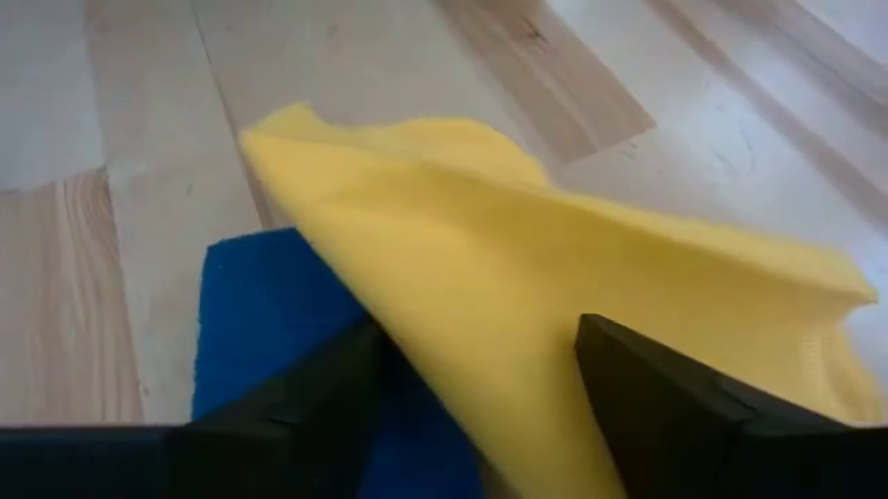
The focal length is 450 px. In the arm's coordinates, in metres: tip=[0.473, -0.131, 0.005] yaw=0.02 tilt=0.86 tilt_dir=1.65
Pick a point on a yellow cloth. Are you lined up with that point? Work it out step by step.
Yellow cloth: pixel (476, 255)
Where the gripper would land if it went straight down: (488, 332)
Offset right in the image ≈ -0.003 m
Offset up in the image ≈ 0.017 m
Image right, in the arm's axes = (cos(yaw), sin(yaw)) = (cos(0.02), sin(0.02)) = (1.000, 0.020)
Image up, in the arm's axes = (-sin(yaw), cos(yaw)) = (-0.020, 1.000)
Move = offset right · image right + offset up · image up = -0.003 · (1.000, 0.020) + 0.017 · (-0.020, 1.000) = (-0.003, 0.017) m
Goal = tip + move = (0.473, -0.131) + (-0.003, 0.017) = (0.470, -0.114) m
Length of the move = √((-0.003)² + 0.017²) = 0.017 m
Lined up (within 0.02 m)? 0.017 < 0.02, so yes
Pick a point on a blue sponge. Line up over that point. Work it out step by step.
Blue sponge: pixel (279, 304)
Where the gripper would land if it went straight down: (488, 332)
Offset right in the image ≈ -0.052 m
Offset up in the image ≈ 0.006 m
Image right, in the arm's axes = (cos(yaw), sin(yaw)) = (cos(0.02), sin(0.02)) = (1.000, 0.020)
Image up, in the arm's axes = (-sin(yaw), cos(yaw)) = (-0.020, 1.000)
Move = offset right · image right + offset up · image up = -0.052 · (1.000, 0.020) + 0.006 · (-0.020, 1.000) = (-0.052, 0.005) m
Goal = tip + move = (0.473, -0.131) + (-0.052, 0.005) = (0.421, -0.126) m
Length of the move = √((-0.052)² + 0.005²) = 0.052 m
Lined up before the move (within 0.02 m)? 0.052 ≥ 0.02, so no
